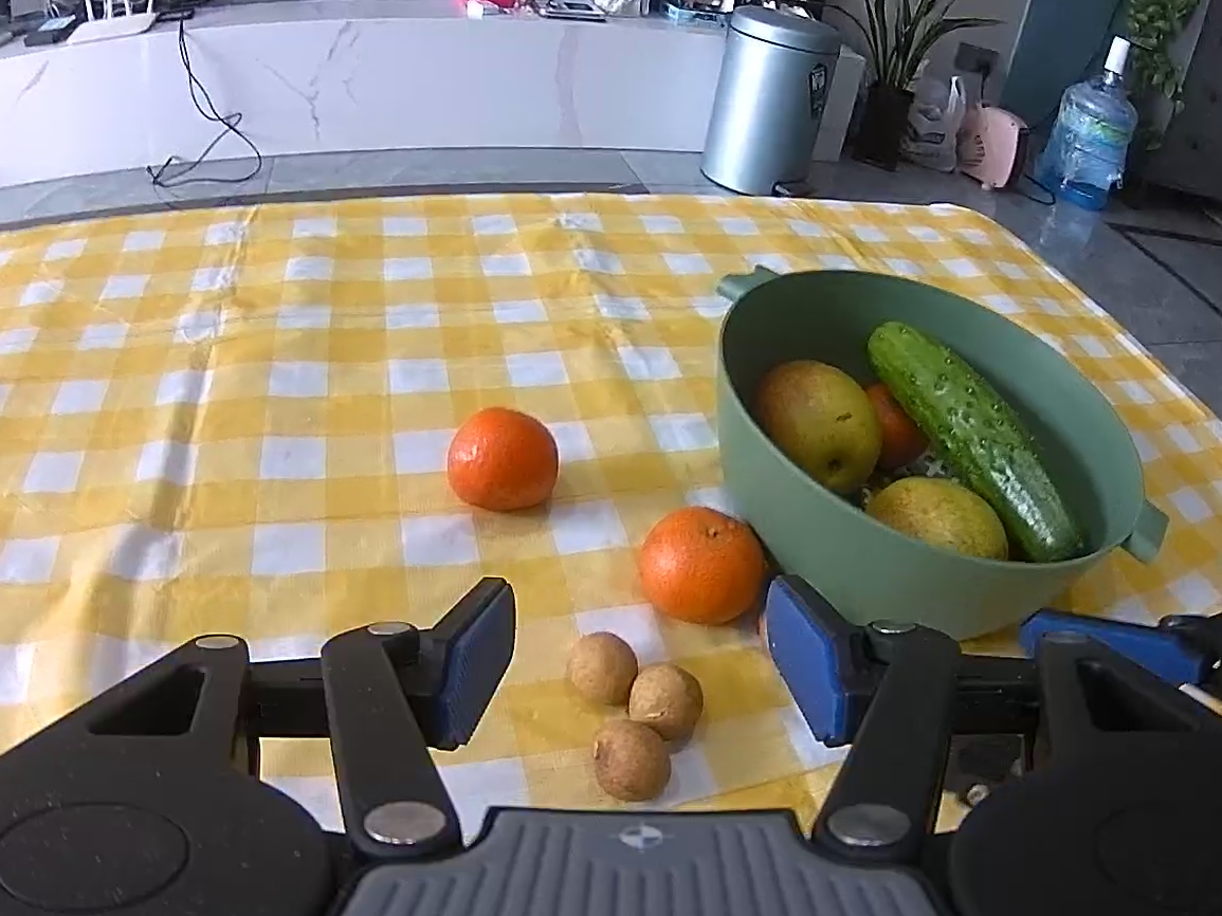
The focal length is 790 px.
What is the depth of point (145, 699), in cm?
7.6
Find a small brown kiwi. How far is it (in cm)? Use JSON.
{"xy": [633, 766], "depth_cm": 22.7}
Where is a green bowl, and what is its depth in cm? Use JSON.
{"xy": [874, 570], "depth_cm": 25.7}
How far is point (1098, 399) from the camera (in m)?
0.333
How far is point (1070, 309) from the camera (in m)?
0.598
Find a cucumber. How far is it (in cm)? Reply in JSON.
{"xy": [944, 394], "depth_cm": 32.9}
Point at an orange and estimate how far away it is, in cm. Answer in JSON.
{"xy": [703, 561], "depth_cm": 28.3}
